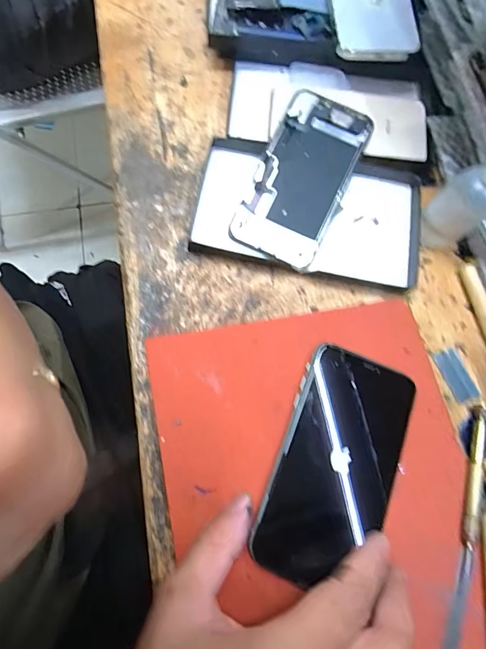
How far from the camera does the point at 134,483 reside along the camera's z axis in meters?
0.40

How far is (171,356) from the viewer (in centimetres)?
28.2

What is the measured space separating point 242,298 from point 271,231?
5.9 cm

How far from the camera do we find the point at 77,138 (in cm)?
71.9

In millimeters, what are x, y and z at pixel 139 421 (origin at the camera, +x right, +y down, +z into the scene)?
(-74, 66, 274)

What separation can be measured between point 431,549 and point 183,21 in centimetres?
48.6

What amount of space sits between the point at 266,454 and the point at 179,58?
0.36m

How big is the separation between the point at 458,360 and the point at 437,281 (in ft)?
0.20

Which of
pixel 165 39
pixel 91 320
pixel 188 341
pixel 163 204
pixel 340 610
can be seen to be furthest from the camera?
pixel 91 320

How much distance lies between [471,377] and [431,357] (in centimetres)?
3.0

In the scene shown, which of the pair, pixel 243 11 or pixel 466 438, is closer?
pixel 466 438

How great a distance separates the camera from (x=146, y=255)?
0.30 meters

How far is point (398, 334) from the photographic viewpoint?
31.3 centimetres

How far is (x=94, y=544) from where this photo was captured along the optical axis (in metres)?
0.38

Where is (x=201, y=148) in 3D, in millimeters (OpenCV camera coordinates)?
(-37, -155, 332)

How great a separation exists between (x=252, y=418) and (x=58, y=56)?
0.69 m

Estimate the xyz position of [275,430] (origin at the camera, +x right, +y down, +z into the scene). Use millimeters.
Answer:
(20, 70, 278)

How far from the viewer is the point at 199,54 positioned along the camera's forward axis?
0.36 m

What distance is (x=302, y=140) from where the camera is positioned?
0.32 metres

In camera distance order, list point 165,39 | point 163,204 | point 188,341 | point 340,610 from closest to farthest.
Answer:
point 340,610 < point 188,341 < point 163,204 < point 165,39

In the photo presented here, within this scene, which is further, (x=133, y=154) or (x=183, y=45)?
(x=183, y=45)

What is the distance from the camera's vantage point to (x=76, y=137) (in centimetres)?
71.7
